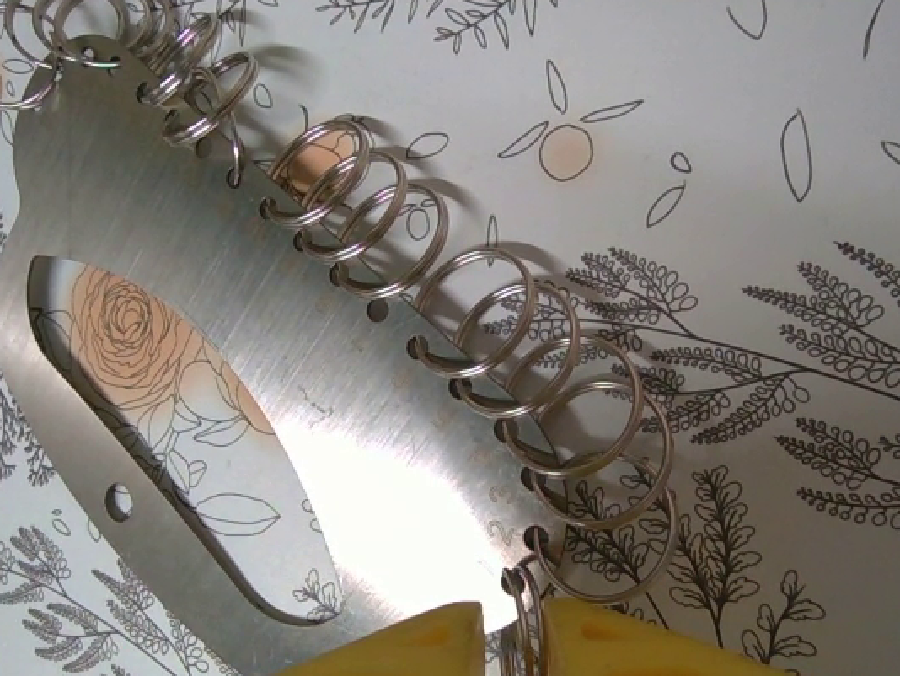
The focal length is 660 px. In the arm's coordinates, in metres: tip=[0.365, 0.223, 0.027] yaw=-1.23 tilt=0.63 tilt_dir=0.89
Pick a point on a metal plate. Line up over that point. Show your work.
Metal plate: pixel (401, 471)
Where the gripper would land: (538, 609)
Error right in the picture ≈ -0.023 m
Error up in the picture ≈ 0.022 m
Picture right, in the arm's axes = (cos(yaw), sin(yaw)) = (cos(-1.23), sin(-1.23)) = (0.334, -0.942)
Picture up, in the arm's axes = (-sin(yaw), cos(yaw)) = (0.942, 0.334)
Move = error right * picture right + error up * picture up = -0.023 * (0.334, -0.942) + 0.022 * (0.942, 0.334) = (0.013, 0.029) m
New position = tip + move = (0.365, 0.223) + (0.013, 0.029) = (0.378, 0.252) m
Distance to move = sqrt(0.013^2 + 0.029^2) = 0.032 m
Lined up before moving (within 0.02 m)? 0.032 >= 0.02, so no
